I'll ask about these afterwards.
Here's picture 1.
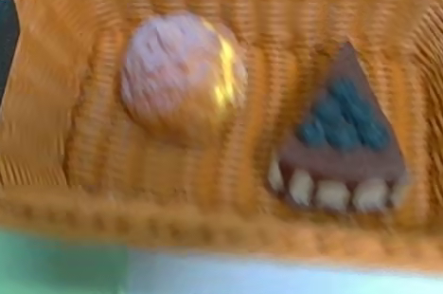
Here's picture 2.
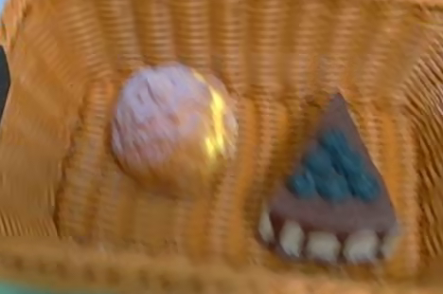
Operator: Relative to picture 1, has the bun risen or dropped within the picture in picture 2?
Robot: dropped
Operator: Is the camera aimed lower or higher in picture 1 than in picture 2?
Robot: lower
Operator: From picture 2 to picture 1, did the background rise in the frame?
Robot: yes
